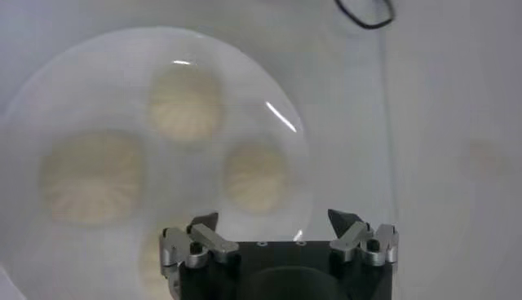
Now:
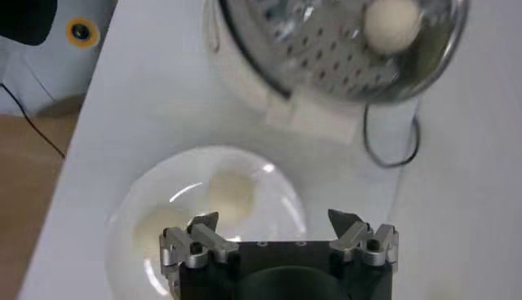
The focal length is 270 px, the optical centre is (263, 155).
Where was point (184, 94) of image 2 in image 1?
out of view
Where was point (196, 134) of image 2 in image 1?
[109, 25]
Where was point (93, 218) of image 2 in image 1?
out of view
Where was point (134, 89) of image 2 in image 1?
out of view
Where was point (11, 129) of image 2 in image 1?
out of view
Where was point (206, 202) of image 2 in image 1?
[156, 120]
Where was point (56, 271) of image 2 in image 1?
out of view
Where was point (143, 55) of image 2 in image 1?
out of view
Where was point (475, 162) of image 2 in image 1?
out of view
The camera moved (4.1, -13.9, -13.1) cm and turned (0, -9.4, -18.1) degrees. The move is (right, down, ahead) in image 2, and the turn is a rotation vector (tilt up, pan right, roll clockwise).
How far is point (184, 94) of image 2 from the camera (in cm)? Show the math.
Same point in image 1: out of view, so can't triangulate
Depth by eye ~ 41.7 cm
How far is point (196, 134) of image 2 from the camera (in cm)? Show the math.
Same point in image 1: (109, 25)
Lens distortion: small
With the camera's turn undone = (109, 25) rotated by (0, 9.4, 18.1) degrees = (206, 1)
Shift in y = 1 - 134 = -133 px
Pixels from centre = 1 - 155 = -154 px
Depth = (focal length * move down - pixels from centre * move ahead) / shift = (270 * (-13.9) - (-154) * (-13.1)) / (-133) = (-3753 - 2017.4) / (-133) = -5770.4 / (-133) = 43.4 cm
